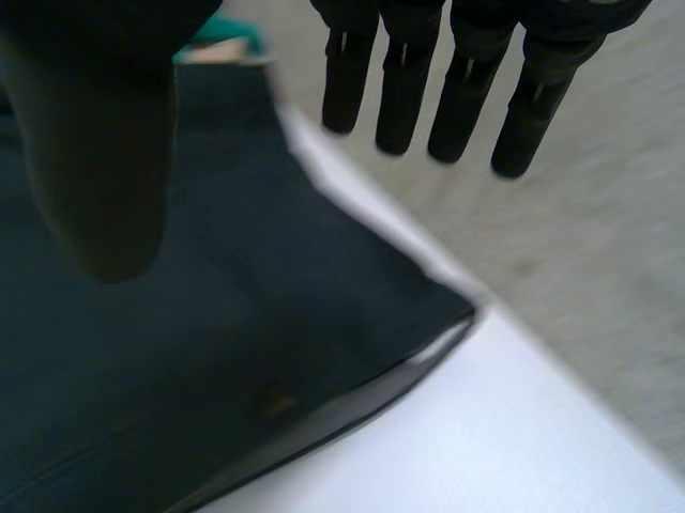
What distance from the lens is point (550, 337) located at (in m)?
0.62

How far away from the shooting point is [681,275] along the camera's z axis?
0.51m

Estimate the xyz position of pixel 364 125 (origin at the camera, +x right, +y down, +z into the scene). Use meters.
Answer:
(0.045, -0.225, 0.745)

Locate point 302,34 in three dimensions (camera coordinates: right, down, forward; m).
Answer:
(-0.068, -0.409, 0.785)

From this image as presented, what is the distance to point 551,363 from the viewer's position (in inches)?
22.97

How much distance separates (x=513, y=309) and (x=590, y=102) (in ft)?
1.01

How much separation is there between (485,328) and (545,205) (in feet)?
0.64

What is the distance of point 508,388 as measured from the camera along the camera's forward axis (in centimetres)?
51.3

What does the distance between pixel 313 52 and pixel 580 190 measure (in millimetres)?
517

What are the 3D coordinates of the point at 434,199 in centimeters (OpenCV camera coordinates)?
(15.6, -8.8, 69.1)

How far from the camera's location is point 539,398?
0.53 meters

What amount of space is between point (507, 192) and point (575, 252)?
4.93 inches

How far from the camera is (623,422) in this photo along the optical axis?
1.911 feet

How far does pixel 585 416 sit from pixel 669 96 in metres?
0.41

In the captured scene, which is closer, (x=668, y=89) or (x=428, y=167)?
(x=668, y=89)

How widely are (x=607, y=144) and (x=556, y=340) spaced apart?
28.2 cm

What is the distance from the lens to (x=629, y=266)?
0.55m

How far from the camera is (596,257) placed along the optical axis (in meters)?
0.57

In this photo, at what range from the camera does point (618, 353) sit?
22.57 inches
